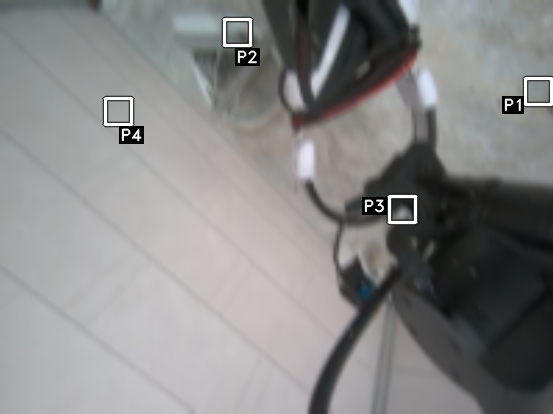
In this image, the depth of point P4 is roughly 581mm.
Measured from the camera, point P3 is 193mm away.
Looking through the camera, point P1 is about 290mm away.
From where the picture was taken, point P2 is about 394mm away.
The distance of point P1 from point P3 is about 333mm.
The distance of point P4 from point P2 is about 360mm.
